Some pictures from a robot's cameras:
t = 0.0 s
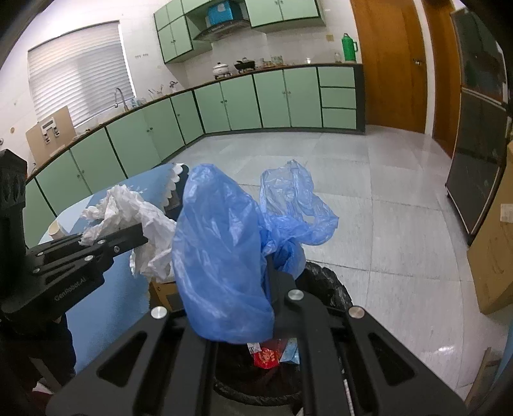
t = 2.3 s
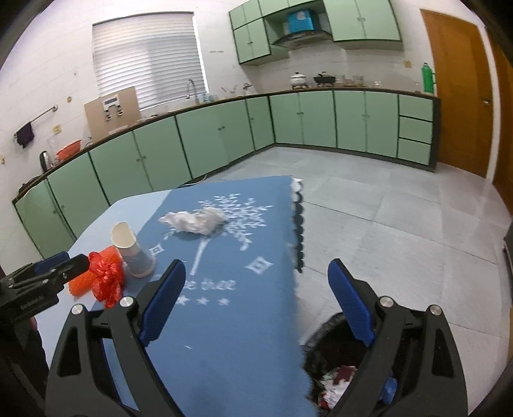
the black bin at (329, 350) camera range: 0.35 meters
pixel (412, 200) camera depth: 1.10 meters
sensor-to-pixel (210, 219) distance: 0.31 meters
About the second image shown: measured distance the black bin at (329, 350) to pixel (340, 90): 2.17 meters
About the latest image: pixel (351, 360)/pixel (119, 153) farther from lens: Pixel (119, 153)
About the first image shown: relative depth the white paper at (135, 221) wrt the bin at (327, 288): -0.23 meters
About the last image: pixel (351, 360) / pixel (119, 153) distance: 1.91 meters
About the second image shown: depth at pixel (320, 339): 0.31 meters
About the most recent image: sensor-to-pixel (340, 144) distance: 2.01 meters
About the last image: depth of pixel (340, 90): 1.66 meters
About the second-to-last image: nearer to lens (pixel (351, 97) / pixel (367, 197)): Pixel (367, 197)
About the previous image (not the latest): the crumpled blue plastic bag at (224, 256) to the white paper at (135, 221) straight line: 0.10 meters
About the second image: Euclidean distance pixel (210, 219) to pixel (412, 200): 1.43 meters
